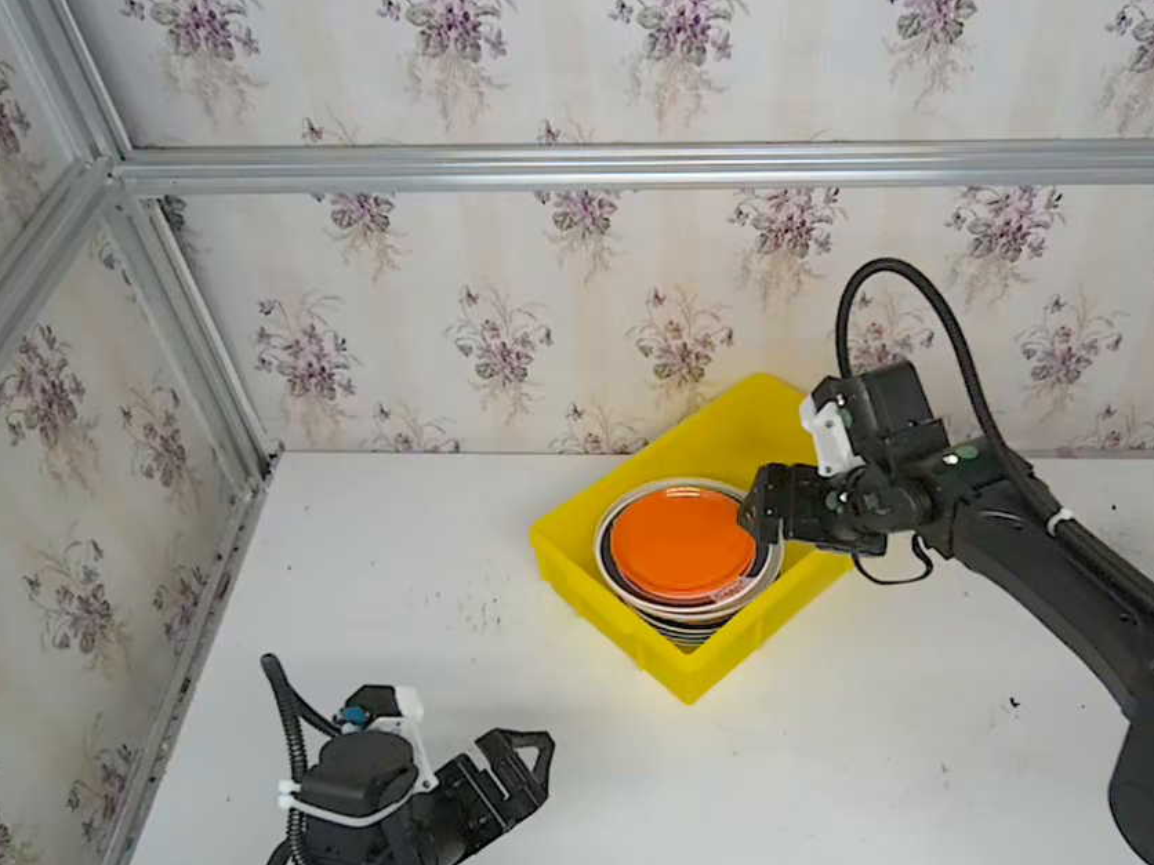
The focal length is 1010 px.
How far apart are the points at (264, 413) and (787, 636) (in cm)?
69.2
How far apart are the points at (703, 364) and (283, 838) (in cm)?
76.0
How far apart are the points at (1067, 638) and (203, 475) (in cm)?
98.4
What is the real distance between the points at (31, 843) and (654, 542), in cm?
61.2
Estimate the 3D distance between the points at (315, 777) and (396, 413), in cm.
71.9
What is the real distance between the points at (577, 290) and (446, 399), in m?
0.218
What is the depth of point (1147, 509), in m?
1.216
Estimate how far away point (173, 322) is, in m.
1.072
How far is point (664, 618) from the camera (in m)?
1.006
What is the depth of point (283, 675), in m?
0.678
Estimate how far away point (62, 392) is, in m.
0.920
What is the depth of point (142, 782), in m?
1.000
